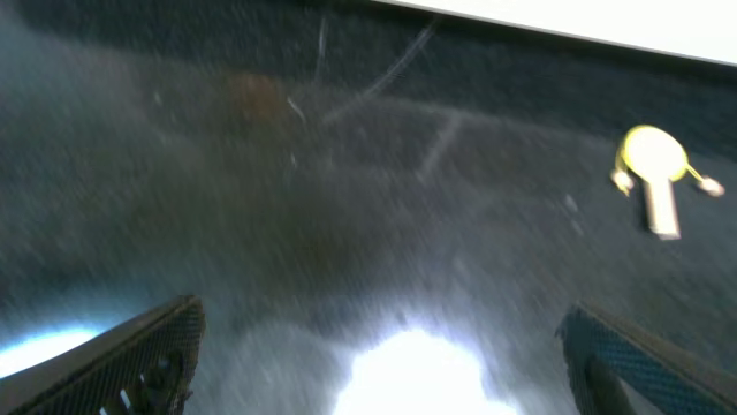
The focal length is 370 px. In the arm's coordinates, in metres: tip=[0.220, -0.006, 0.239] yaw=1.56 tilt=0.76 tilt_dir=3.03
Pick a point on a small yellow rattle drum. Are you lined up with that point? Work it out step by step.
Small yellow rattle drum: at (651, 153)
Going straight down, the gripper lands at: (338, 328)
Error right in the picture ≈ 0.295 m
Error up in the picture ≈ 0.173 m
Picture right, in the arm's axes = (cos(yaw), sin(yaw)) = (cos(1.56), sin(1.56)) = (0.011, 1.000)
Picture up, in the arm's axes = (-sin(yaw), cos(yaw)) = (-1.000, 0.011)
Move = error right * picture right + error up * picture up = 0.295 * (0.011, 1.000) + 0.173 * (-1.000, 0.011) = (-0.170, 0.297) m
New position = tip + move = (0.220, -0.006) + (-0.170, 0.297) = (0.050, 0.291) m
Distance to move = sqrt((-0.170)^2 + 0.297^2) = 0.342 m
Lined up (within 0.02 m)? 0.342 >= 0.02, so no
